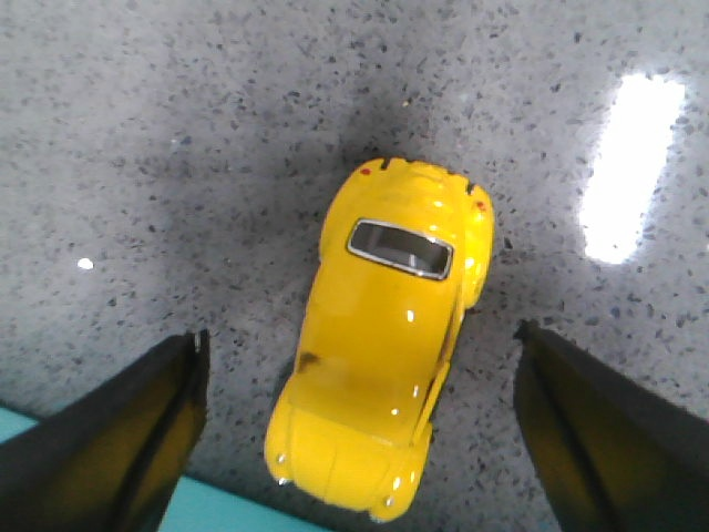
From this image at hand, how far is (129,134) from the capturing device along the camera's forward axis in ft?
0.594

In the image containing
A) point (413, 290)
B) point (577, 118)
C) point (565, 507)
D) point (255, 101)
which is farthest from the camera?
point (255, 101)

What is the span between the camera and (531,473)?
0.547ft

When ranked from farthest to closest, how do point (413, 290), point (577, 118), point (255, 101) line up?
point (255, 101) > point (577, 118) > point (413, 290)

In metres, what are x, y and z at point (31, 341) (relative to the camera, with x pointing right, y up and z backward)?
(-0.120, -0.037, -0.203)

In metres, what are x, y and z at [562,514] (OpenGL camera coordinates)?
(0.034, -0.046, -0.091)

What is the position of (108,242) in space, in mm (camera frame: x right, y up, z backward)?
(-86, 0, -189)

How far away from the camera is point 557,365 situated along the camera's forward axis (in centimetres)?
9.3

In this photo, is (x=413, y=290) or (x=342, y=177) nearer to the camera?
(x=413, y=290)

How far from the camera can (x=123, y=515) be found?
0.264 feet

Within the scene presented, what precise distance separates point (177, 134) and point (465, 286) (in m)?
0.105

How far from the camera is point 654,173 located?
0.480 ft

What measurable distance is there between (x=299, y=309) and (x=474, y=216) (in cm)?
6.7

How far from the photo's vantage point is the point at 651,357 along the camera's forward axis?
0.154 m

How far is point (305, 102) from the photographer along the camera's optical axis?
165mm

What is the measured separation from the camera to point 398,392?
0.432 ft

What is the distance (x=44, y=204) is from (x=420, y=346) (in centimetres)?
14.5

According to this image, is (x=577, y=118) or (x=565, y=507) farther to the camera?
(x=577, y=118)

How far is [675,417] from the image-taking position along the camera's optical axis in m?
0.074

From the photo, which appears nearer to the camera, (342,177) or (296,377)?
(296,377)

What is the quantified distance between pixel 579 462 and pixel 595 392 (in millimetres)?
13

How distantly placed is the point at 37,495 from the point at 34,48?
17.1 cm
